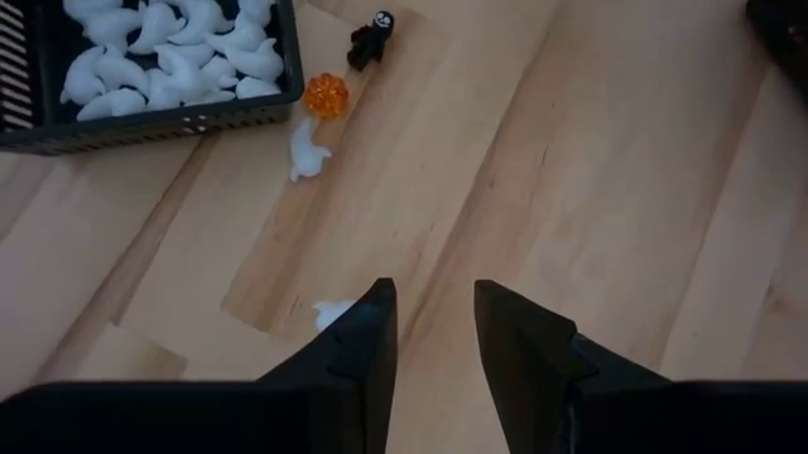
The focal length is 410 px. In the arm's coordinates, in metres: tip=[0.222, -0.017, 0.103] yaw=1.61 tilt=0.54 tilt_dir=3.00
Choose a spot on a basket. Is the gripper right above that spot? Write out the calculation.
Basket: at (43, 42)
Where the gripper would land: (403, 304)
Offset right in the image: about -0.194 m
Offset up in the image: about 0.138 m
Image right, in the arm's axes = (cos(yaw), sin(yaw)) = (cos(1.61), sin(1.61)) = (-0.039, 0.999)
Image up, in the arm's axes = (-sin(yaw), cos(yaw)) = (-0.999, -0.039)
Move = offset right * image right + offset up * image up = -0.194 * (-0.039, 0.999) + 0.138 * (-0.999, -0.039) = (-0.130, -0.199) m
Goal = tip + move = (0.222, -0.017) + (-0.130, -0.199) = (0.092, -0.216) m
Length of the move = sqrt((-0.130)^2 + (-0.199)^2) = 0.238 m
Lined up (within 0.02 m)? 0.238 >= 0.02, so no
